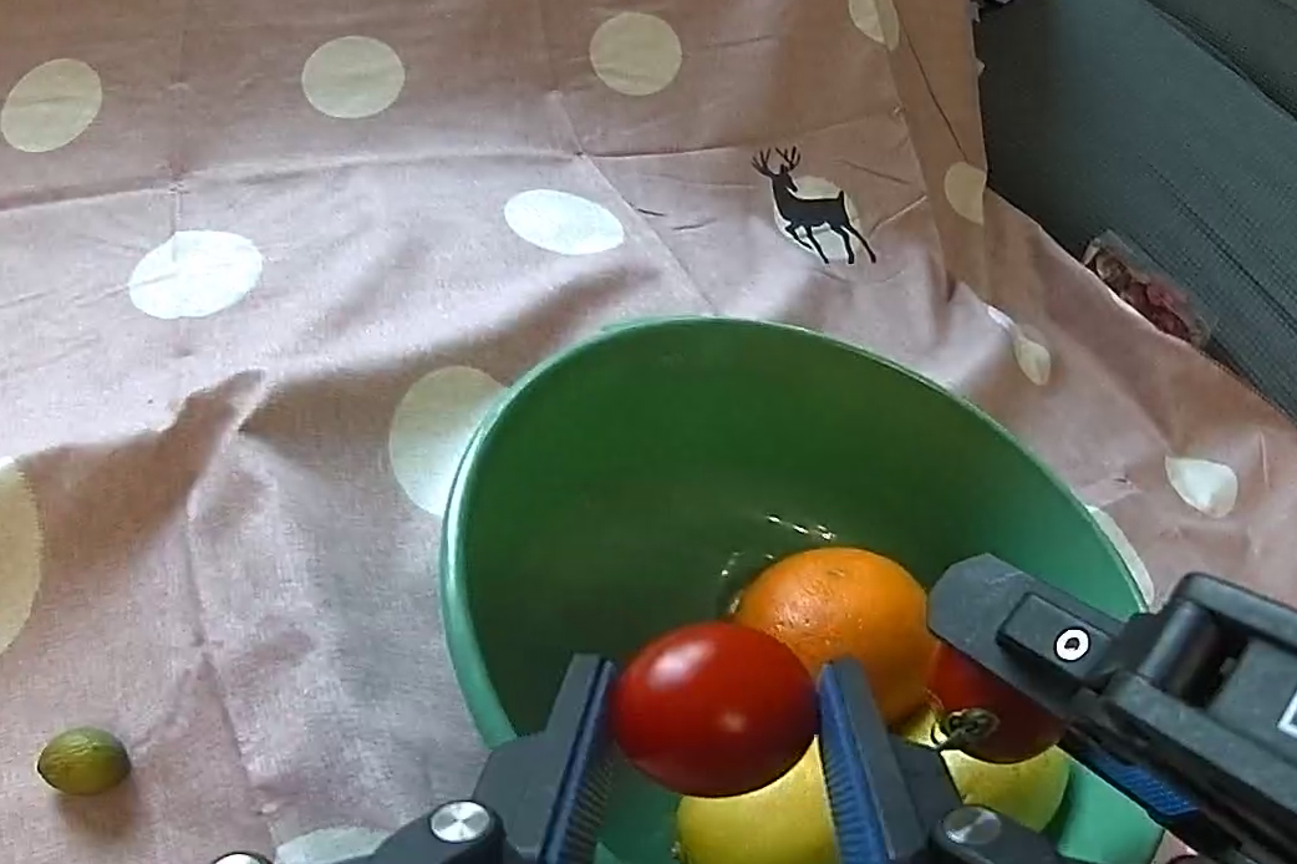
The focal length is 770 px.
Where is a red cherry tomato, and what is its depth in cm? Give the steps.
Location: (713, 709)
Endpoints: (644, 773), (783, 645)
Size in the image = sqrt((783 - 644)^2 + (773 - 645)^2) = 189 px
True size ≈ 2.9 cm
Distance from the camera = focal length * true size / size in the image = 770 * 2.9 / 189 = 11.8 cm
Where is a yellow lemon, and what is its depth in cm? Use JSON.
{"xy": [762, 839], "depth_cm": 15.4}
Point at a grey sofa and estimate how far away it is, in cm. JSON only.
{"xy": [1285, 172], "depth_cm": 52.2}
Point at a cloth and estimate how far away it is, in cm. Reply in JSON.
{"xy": [225, 172], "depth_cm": 31.5}
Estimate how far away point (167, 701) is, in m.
0.157
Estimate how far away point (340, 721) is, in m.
0.153
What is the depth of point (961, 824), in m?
0.077
